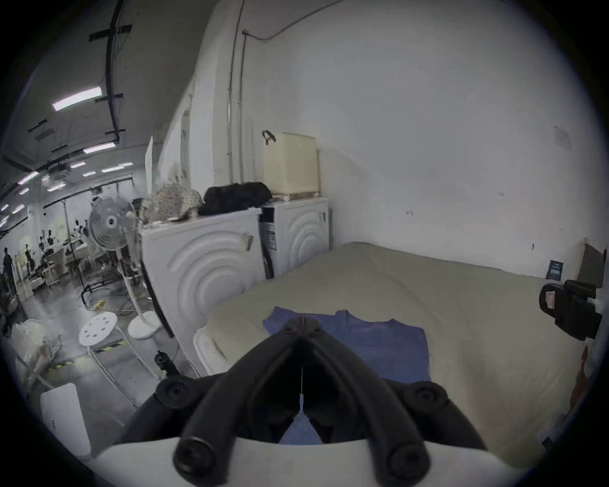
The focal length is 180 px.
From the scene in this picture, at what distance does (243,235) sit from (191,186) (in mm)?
1722

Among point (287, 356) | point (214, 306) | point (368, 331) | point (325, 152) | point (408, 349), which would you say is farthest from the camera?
point (325, 152)

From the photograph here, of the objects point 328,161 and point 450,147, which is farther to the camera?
point 328,161

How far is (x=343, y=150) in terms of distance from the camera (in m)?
1.266

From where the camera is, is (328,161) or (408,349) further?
(328,161)

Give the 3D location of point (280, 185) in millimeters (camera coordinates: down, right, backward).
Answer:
(-409, -171, -1194)

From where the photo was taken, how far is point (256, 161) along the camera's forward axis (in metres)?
1.717

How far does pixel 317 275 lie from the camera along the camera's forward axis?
85.4 centimetres

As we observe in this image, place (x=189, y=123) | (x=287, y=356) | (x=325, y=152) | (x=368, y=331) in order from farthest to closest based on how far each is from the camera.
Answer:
(x=189, y=123), (x=325, y=152), (x=368, y=331), (x=287, y=356)

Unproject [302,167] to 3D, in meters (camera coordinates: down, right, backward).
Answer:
(-0.562, -0.021, -1.239)

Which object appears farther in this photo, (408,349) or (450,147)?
(450,147)

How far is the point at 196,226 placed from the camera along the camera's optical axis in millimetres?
629

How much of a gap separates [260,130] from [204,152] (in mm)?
640

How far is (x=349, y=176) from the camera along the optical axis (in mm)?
1297

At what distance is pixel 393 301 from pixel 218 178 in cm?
164.8

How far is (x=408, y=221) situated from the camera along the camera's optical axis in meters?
1.095

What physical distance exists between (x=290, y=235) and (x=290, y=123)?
3.924 ft

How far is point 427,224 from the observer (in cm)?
101.2

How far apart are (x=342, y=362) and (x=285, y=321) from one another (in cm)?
52.6

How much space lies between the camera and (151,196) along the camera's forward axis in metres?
0.610

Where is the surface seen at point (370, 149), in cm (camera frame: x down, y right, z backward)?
(-67.9, 47.1, -112.7)

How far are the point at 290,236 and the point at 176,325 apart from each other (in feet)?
2.486

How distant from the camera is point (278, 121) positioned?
156.0 centimetres
